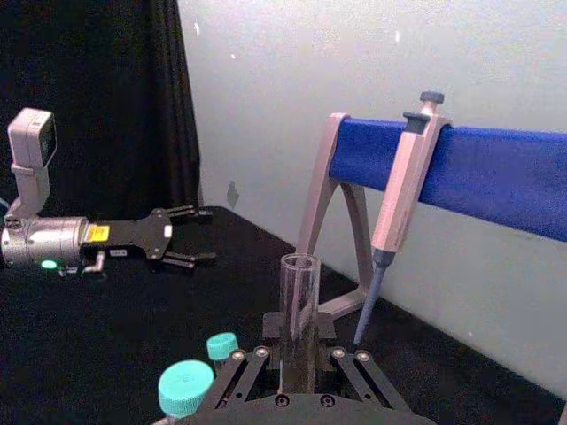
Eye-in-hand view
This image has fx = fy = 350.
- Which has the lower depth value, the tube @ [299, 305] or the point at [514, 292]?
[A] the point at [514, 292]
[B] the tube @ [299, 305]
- B
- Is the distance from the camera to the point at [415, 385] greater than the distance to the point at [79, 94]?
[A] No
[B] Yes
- A
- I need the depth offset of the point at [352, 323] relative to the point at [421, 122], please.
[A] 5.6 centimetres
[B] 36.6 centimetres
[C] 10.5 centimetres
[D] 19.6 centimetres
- D
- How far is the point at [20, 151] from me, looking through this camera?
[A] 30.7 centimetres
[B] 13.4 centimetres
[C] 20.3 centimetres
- A
